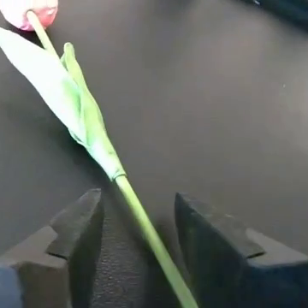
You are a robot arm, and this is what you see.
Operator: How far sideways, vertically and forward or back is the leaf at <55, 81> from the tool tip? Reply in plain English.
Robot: 0.035 m left, 0.046 m up and 0.017 m forward, relative to the hand.
